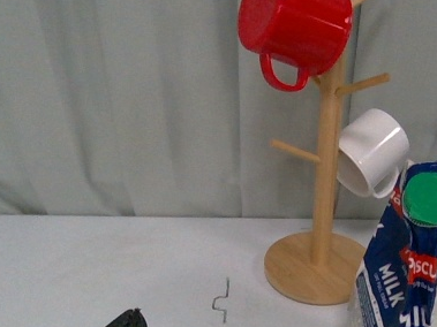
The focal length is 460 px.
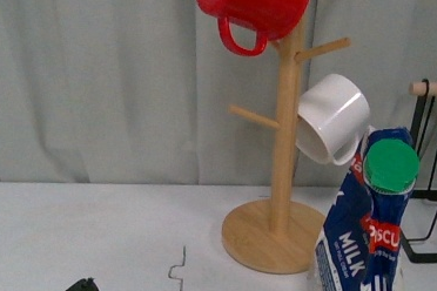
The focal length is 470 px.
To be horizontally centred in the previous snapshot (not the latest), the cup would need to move left.
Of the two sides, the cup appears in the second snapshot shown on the right.
